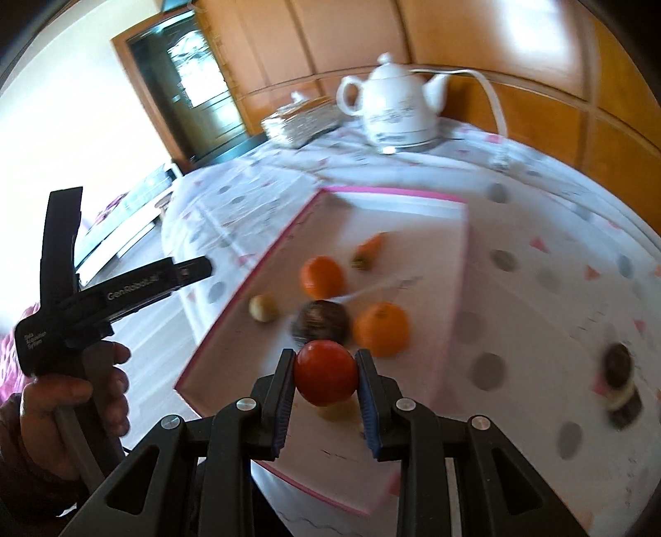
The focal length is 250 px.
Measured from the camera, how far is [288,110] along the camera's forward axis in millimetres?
524

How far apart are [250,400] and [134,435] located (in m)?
1.211

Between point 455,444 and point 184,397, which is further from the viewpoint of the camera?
point 184,397

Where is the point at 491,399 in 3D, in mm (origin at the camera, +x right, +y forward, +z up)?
(122, 144, -82)

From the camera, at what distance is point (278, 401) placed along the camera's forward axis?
0.081 m

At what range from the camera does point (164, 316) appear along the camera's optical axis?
3.667 feet

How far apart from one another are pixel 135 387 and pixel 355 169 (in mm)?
1267

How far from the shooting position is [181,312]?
3.608ft

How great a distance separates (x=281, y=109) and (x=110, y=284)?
0.623 meters

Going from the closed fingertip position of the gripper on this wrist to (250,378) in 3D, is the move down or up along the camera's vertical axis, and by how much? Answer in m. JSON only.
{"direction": "down", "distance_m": 0.043}

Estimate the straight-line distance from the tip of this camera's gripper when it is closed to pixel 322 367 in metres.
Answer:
0.028

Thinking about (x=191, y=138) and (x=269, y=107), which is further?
(x=191, y=138)

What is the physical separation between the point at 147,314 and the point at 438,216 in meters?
1.472

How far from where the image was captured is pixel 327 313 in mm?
195

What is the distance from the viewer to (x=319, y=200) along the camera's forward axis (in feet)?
1.055

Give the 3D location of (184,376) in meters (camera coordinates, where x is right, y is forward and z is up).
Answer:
(-0.125, 0.192, -0.078)

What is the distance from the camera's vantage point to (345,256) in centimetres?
26.7

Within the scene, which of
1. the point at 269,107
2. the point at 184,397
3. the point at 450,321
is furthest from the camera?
the point at 269,107

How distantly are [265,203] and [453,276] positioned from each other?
1.055 feet

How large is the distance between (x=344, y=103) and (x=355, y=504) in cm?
62.3

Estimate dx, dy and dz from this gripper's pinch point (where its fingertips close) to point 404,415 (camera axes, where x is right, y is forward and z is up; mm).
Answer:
(24, -58, -4)

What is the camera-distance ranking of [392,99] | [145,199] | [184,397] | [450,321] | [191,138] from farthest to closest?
1. [191,138]
2. [145,199]
3. [392,99]
4. [184,397]
5. [450,321]

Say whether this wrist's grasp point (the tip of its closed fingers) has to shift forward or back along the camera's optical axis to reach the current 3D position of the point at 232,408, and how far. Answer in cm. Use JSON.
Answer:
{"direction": "back", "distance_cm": 5.6}

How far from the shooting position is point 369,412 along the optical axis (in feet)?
0.264

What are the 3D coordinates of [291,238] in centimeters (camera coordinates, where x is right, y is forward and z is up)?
(-3.9, 29.1, 5.8)

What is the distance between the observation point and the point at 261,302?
0.227 metres
